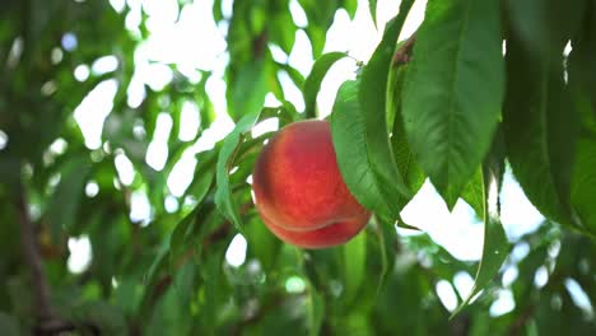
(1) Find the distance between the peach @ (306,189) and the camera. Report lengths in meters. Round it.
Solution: 0.68 meters
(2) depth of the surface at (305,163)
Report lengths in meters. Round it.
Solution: 0.68 meters
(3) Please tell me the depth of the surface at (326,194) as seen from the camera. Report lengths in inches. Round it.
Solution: 27 inches
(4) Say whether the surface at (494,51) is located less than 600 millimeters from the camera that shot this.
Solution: yes
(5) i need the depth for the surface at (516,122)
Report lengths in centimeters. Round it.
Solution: 55 centimeters
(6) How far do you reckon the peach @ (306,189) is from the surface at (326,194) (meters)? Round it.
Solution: 0.01 meters
